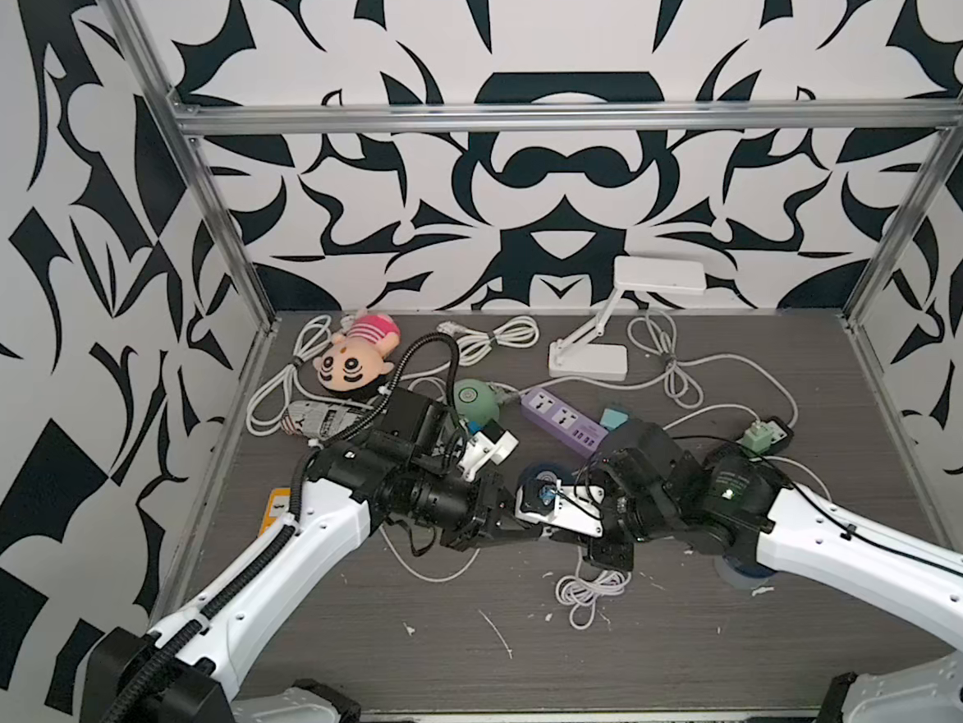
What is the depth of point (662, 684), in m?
0.81
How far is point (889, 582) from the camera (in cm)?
45.5
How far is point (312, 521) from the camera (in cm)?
51.7
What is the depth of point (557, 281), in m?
1.21
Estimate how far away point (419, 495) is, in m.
0.65
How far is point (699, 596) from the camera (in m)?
0.88
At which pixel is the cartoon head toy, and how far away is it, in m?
(363, 345), 1.068 m
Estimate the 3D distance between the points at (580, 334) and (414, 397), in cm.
50.2
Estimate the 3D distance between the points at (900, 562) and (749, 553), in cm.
10.9
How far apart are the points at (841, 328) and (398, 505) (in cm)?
98.9
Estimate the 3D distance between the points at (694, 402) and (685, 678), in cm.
45.1
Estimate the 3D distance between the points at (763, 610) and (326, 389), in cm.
76.1
